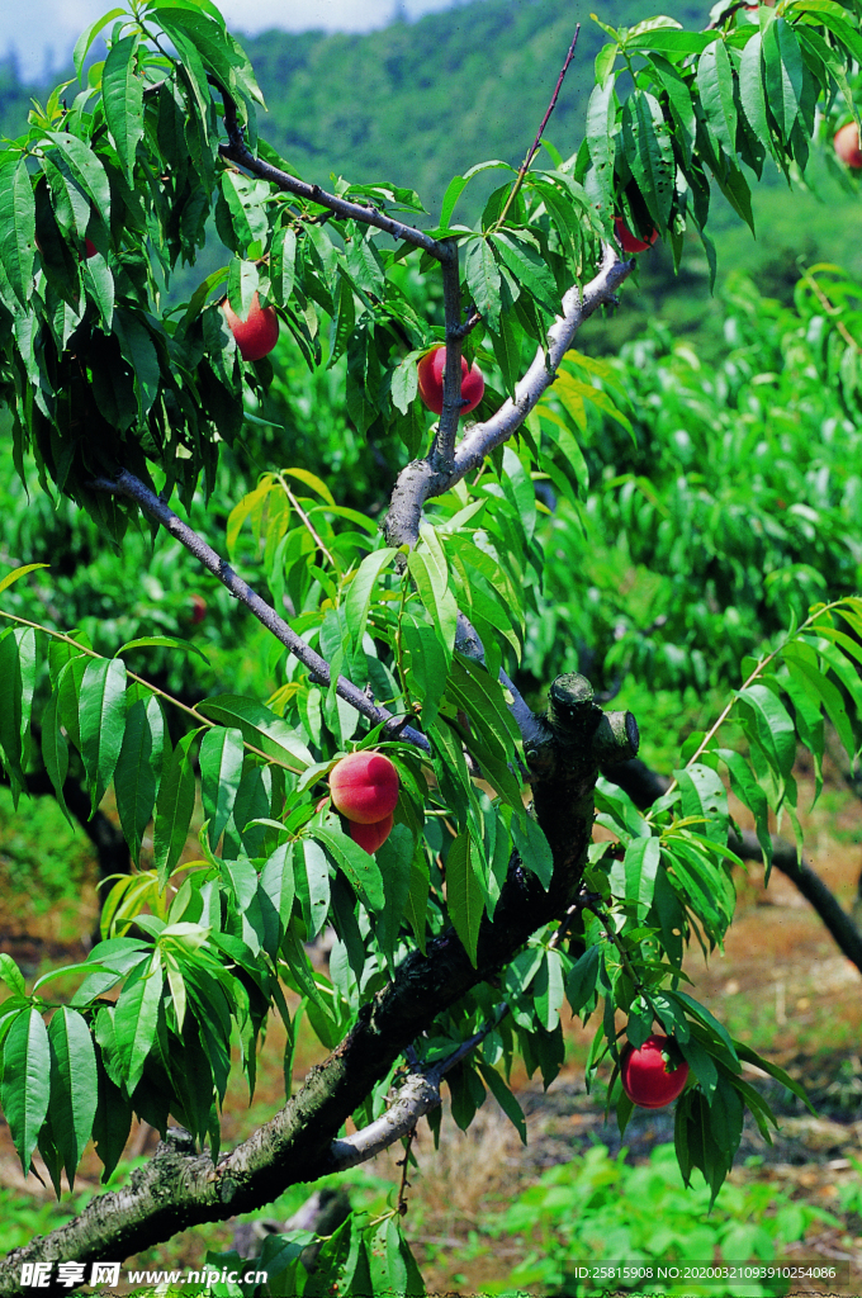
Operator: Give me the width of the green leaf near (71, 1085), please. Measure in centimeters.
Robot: 3.6 cm or so.
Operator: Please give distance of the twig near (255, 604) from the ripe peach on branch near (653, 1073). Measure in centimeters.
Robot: That's roughly 59.1 cm.
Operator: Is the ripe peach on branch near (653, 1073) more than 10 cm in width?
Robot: no
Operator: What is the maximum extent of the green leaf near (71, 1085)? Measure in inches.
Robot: Somewhere around 5.5 in.
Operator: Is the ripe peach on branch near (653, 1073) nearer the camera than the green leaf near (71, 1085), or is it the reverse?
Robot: The green leaf is nearer.
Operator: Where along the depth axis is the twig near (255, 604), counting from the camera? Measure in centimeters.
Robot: It's 129.4 cm away.
